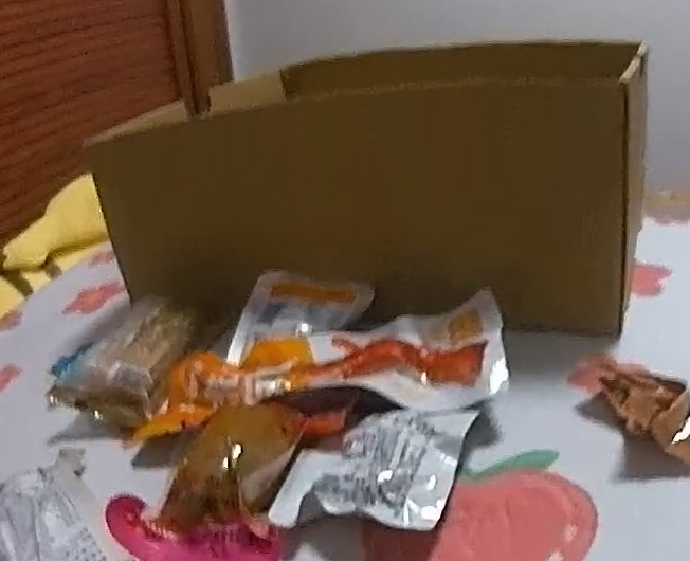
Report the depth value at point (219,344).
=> about 36.1 centimeters
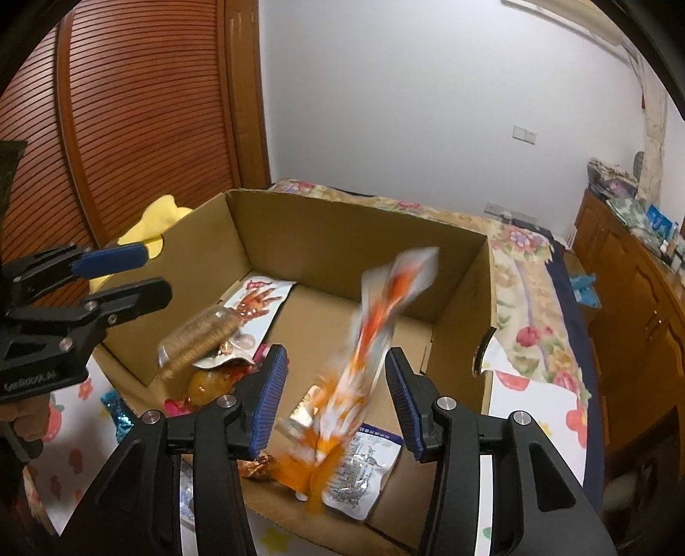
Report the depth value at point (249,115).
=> about 161.6 centimeters
